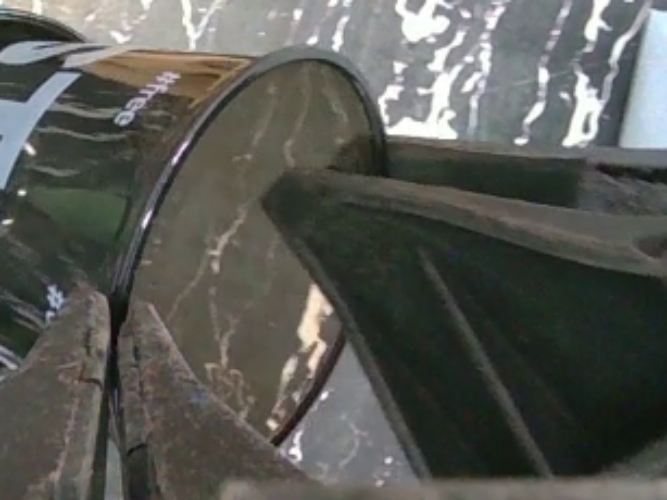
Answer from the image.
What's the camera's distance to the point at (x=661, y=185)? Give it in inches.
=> Looks like 7.6 in.
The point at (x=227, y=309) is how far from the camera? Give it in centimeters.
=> Maybe 17.2 cm.
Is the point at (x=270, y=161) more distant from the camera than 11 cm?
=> Yes
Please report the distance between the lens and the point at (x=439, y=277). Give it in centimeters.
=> Depth: 17.5 cm.
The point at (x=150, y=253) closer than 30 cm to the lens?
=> Yes
